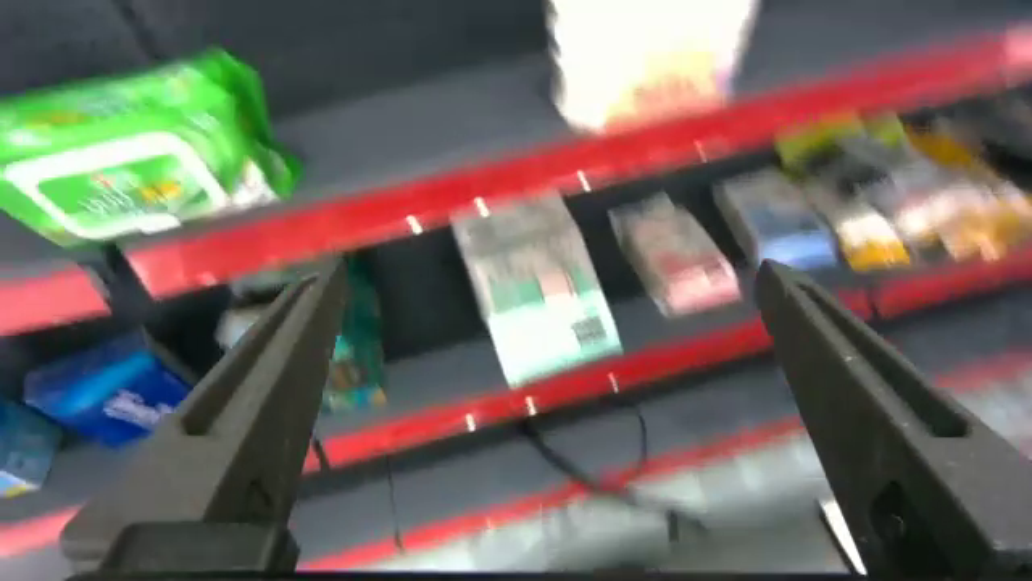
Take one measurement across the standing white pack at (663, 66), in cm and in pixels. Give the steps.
Physical size ~ 14.5 cm
Edges: (553, 66), (737, 66)
Size in the image = 737 - 553 = 184 px
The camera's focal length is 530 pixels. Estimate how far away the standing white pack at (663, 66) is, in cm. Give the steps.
Distance from the camera = focal length * physical size / size in the image = 530 * 14.5 / 184 = 41.8 cm
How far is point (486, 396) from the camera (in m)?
0.742
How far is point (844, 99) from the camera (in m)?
0.472
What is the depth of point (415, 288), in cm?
87.5
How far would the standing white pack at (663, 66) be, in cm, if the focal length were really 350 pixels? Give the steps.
Distance from the camera = focal length * physical size / size in the image = 350 * 14.5 / 184 = 27.6 cm
